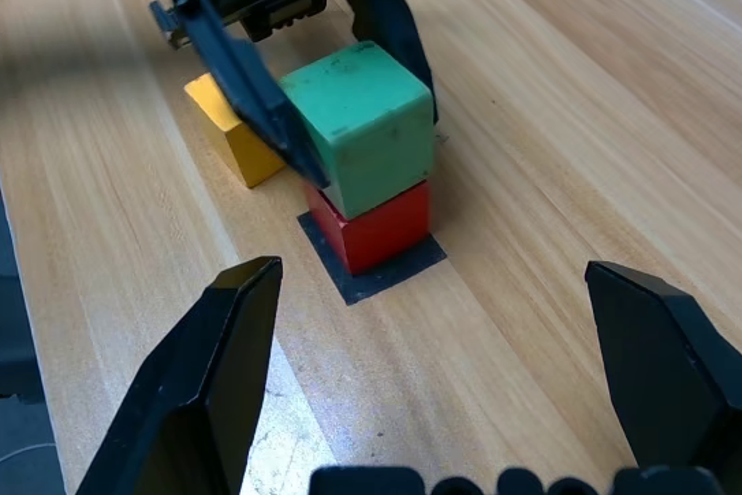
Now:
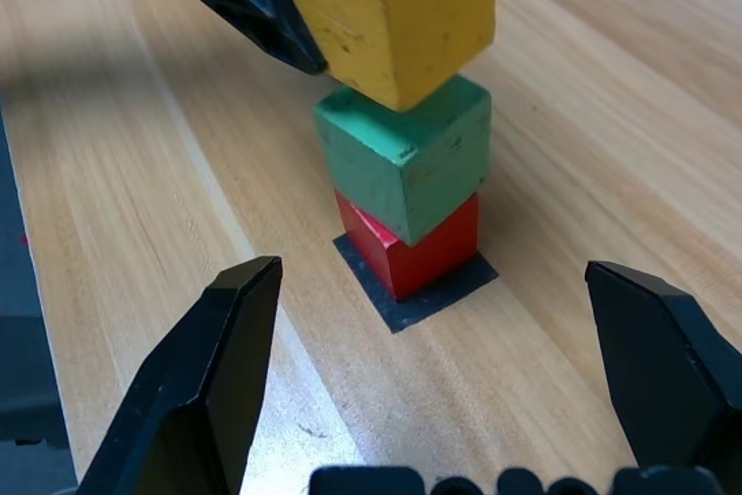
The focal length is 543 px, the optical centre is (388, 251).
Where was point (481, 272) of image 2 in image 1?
[431, 253]
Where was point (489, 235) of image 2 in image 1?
[442, 219]
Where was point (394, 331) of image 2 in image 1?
[348, 303]
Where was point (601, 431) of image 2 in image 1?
[525, 398]
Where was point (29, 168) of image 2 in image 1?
[5, 133]
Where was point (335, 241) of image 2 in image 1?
[299, 218]
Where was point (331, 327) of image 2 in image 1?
[291, 297]
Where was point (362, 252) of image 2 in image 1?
[323, 229]
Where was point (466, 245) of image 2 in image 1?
[418, 227]
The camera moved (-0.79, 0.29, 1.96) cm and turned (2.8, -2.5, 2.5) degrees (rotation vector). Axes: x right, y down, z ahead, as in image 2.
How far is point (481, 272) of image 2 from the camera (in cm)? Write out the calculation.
In image 1: (431, 253)
Lens distortion: small
With the camera's turn undone = (431, 253) rotated by (-2.8, 2.5, -2.5) degrees = (456, 277)
Disparity in x = 456 - 481 = -25 px
Pixels from centre = 456 - 388 = 68 px
Depth = (focal length * move right - pixels from centre * move ahead) / disparity = (543 * (-0.79) - 68 * 1.96) / (-25) = (-428.97 - 133.28) / (-25) = -562.25 / (-25) = 22.5 cm
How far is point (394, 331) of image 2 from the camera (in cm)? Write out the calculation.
In image 1: (348, 303)
Lens distortion: small
With the camera's turn undone = (348, 303) rotated by (-2.8, 2.5, -2.5) degrees = (374, 331)
Disparity in x = 374 - 394 = -20 px
Pixels from centre = 374 - 388 = -14 px
Depth = (focal length * move right - pixels from centre * move ahead) / disparity = (543 * (-0.79) - (-14) * 1.96) / (-20) = (-428.97 - (-27.44)) / (-20) = -401.53 / (-20) = 20.1 cm
